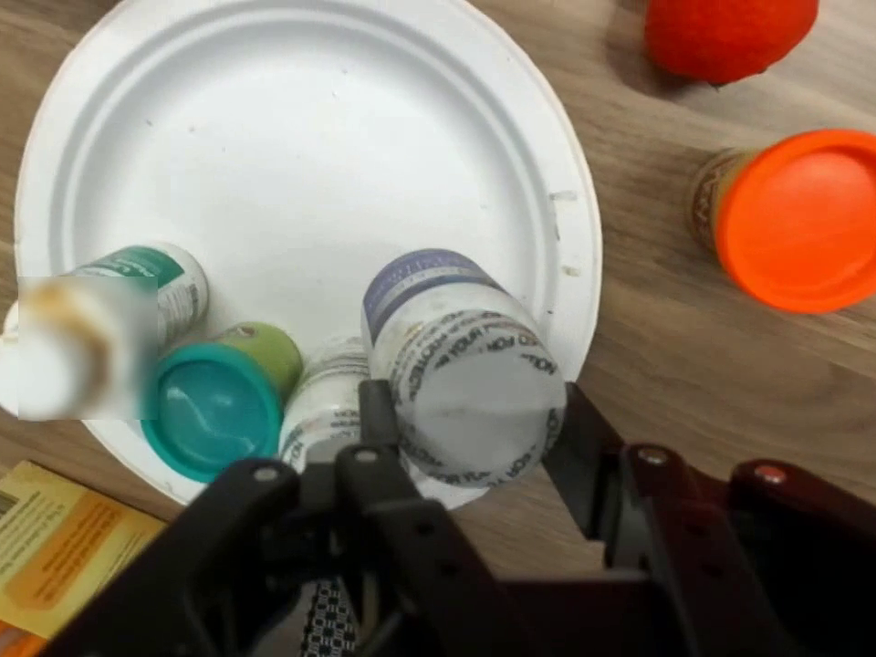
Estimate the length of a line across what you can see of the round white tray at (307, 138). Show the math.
Physical span ≈ 20.5 cm
Edges: (28, 141), (594, 197)
Span in the image = sqrt((594 - 28)^2 + (197 - 141)^2) = 569 px
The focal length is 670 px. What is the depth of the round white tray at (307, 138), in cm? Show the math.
Distance = focal length * physical span / span in the image = 670 * 20.5 / 569 = 24.1 cm
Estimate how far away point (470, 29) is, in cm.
21.4
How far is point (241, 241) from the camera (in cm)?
26.6
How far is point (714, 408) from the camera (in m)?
0.26
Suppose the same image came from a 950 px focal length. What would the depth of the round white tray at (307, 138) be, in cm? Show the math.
Distance = focal length * physical span / span in the image = 950 * 20.5 / 569 = 34.2 cm
